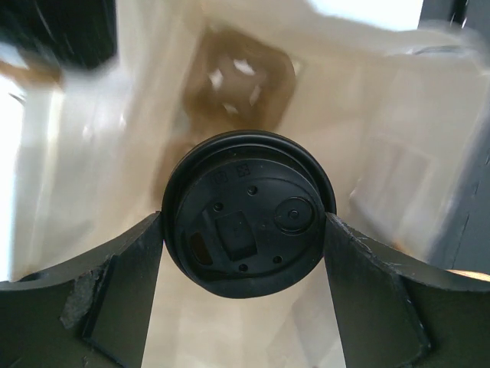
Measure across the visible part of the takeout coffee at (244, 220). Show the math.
Real size ≈ 8.4 cm
Edge pixels: (222, 296), (270, 132)
Size in pixels = √((270 - 222)² + (296 - 132)²) = 171 px
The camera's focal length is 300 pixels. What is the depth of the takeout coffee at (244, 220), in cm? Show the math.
Depth = focal length × real size / size in pixels = 300 × 8.4 / 171 = 14.7 cm
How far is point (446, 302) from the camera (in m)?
0.057
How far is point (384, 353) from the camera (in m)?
0.084
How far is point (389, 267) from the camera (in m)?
0.082
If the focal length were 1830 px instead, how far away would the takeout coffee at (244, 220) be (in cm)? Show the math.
Depth = focal length × real size / size in pixels = 1830 × 8.4 / 171 = 89.9 cm
